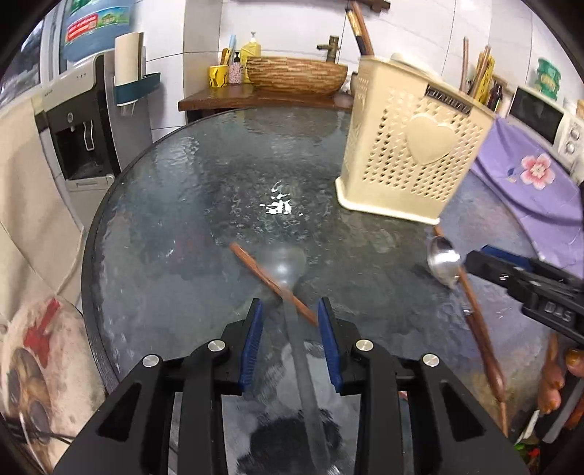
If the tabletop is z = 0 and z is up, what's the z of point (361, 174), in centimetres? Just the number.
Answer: 4.5
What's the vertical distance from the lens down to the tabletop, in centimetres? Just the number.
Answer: 14.1
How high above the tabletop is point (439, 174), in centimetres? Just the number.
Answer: 6.7
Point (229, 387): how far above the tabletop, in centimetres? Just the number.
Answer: 5.9
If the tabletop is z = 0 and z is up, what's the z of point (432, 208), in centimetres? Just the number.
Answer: 2.3
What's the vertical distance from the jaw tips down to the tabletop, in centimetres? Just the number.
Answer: 2.1
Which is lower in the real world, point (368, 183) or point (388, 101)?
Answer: point (368, 183)
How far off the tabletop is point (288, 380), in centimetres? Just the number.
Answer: 0.0
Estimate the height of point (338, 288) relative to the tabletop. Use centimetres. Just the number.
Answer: 0.0
